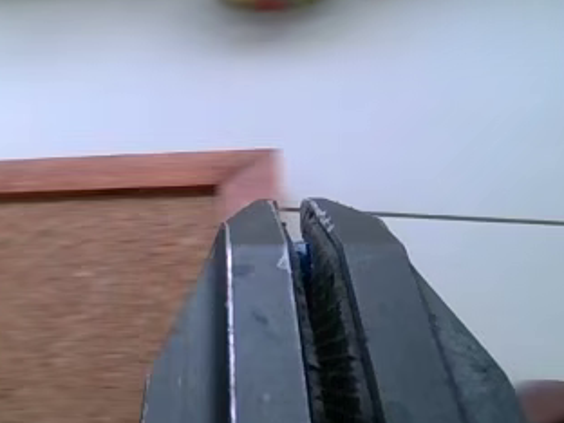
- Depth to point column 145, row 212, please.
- About 21.6cm.
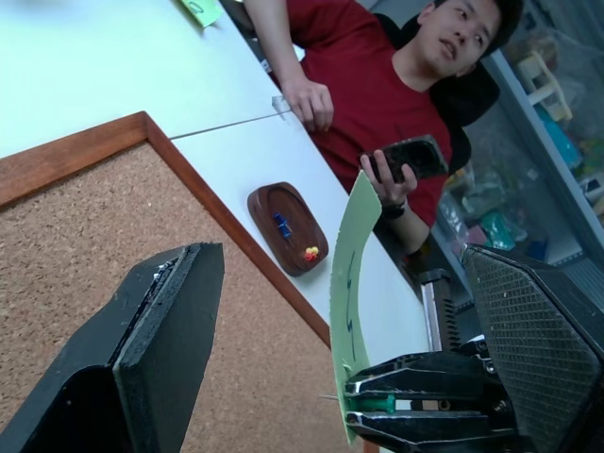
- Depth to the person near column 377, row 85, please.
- About 84.1cm.
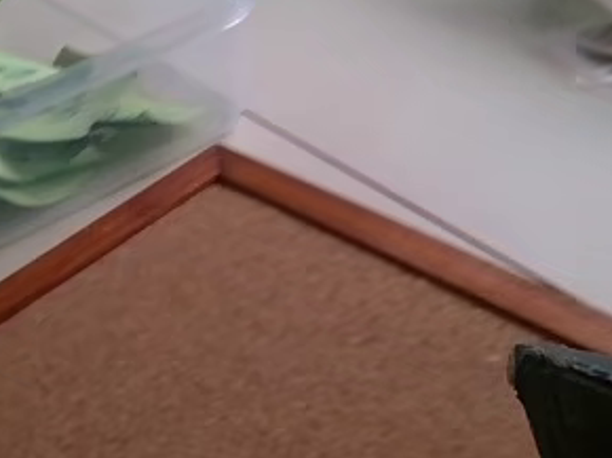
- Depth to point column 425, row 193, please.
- About 31.2cm.
